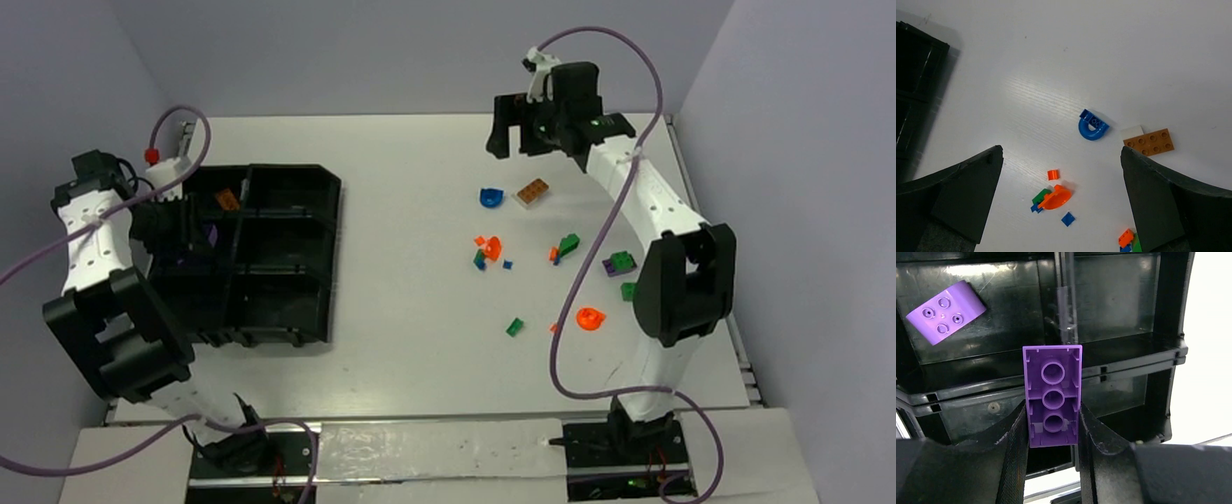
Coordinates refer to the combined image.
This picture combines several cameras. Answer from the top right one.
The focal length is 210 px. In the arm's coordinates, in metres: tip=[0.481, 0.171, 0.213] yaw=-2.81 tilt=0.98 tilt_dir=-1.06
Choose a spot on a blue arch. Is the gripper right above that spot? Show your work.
Blue arch: pixel (1092, 127)
Where the gripper would land: (1096, 145)
Error right in the image ≈ -0.006 m
Error up in the image ≈ 0.028 m
Image right, in the arm's axes = (cos(yaw), sin(yaw)) = (cos(-2.81), sin(-2.81)) = (-0.946, -0.326)
Image up, in the arm's axes = (-sin(yaw), cos(yaw)) = (0.326, -0.946)
Move = error right × image right + error up × image up = -0.006 × (-0.946, -0.326) + 0.028 × (0.326, -0.946) = (0.015, -0.025) m
Goal = tip + move = (0.481, 0.171) + (0.015, -0.025) = (0.496, 0.146) m
Length of the move = √(0.015² + (-0.025)²) = 0.029 m
Lined up (within 0.02 m)? 0.029 ≥ 0.02, so no
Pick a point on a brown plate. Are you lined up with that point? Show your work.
Brown plate: pixel (1151, 142)
Where the gripper would land: (1096, 145)
Error right in the image ≈ 0.082 m
Error up in the image ≈ 0.005 m
Image right, in the arm's axes = (cos(yaw), sin(yaw)) = (cos(-2.81), sin(-2.81)) = (-0.946, -0.326)
Image up, in the arm's axes = (-sin(yaw), cos(yaw)) = (0.326, -0.946)
Move = error right × image right + error up × image up = 0.082 × (-0.946, -0.326) + 0.005 × (0.326, -0.946) = (-0.076, -0.031) m
Goal = tip + move = (0.481, 0.171) + (-0.076, -0.031) = (0.405, 0.140) m
Length of the move = √((-0.076)² + (-0.031)²) = 0.082 m
Lined up (within 0.02 m)? 0.082 ≥ 0.02, so no
